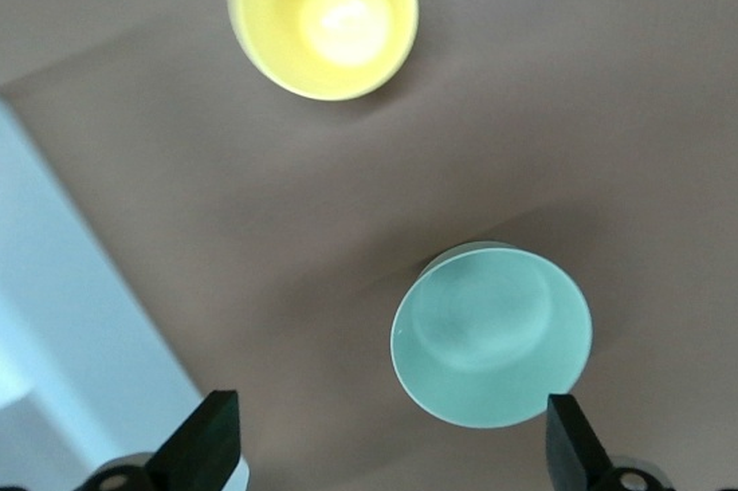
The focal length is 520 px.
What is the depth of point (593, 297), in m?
0.347
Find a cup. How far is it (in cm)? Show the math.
Position in the image: (491, 330)
Opposite edges: (406, 295), (576, 380)
Size in pixels = sqrt((576 - 406)^2 + (380 - 295)^2) = 190 px
True size ≈ 11.5 cm
Distance = focal length * true size / size in pixels = 520 * 11.5 / 190 = 31.5 cm
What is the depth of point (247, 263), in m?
0.329
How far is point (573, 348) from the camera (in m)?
0.318
